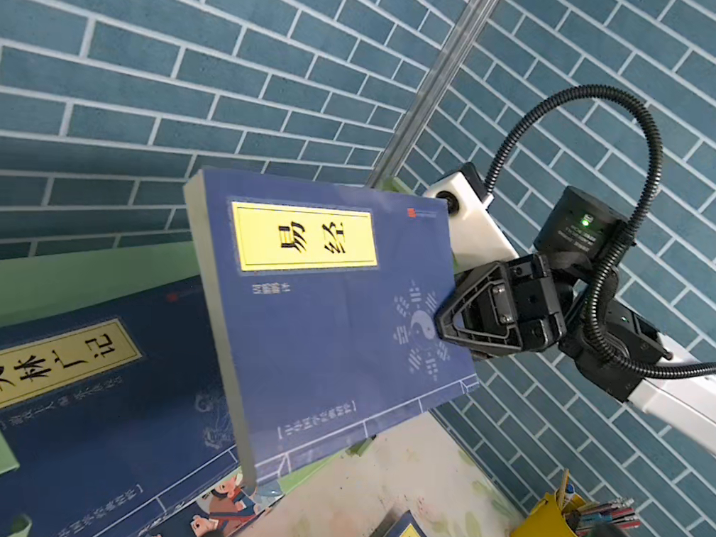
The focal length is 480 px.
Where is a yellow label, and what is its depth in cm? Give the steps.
Location: (284, 238)
Edge pixels: (303, 207), (305, 268)
Span in the image = sqrt((305 - 303)^2 + (268 - 207)^2) = 61 px
Actual span: about 2.8 cm
Depth = focal length * actual span / span in the image = 480 * 2.8 / 61 = 22.0 cm
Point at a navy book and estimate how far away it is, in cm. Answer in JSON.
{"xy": [100, 380], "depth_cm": 27.2}
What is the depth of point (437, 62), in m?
0.863
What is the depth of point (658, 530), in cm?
80.1
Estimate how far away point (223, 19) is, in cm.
51.7
